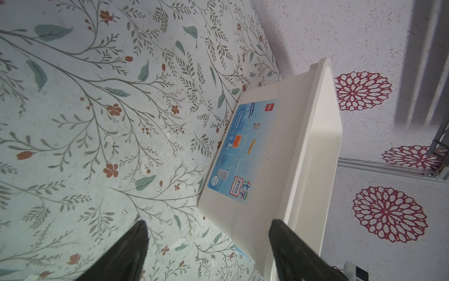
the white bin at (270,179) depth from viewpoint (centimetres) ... 22.1
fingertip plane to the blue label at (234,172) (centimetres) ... 16.0
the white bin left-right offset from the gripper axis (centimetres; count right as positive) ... 8.6
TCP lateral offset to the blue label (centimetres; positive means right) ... 4.4
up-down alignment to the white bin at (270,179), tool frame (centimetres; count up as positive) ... -6.0
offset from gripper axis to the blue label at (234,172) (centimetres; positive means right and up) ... [4.4, -8.4]
